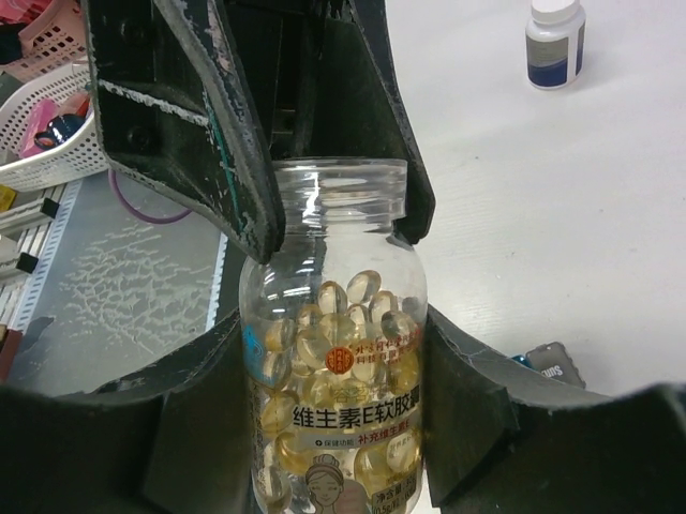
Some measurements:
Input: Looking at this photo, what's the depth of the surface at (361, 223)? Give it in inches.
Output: 3.7 inches
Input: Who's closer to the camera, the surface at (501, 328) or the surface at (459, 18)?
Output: the surface at (501, 328)
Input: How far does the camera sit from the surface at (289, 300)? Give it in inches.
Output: 3.6 inches
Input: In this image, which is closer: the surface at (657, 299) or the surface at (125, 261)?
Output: the surface at (657, 299)
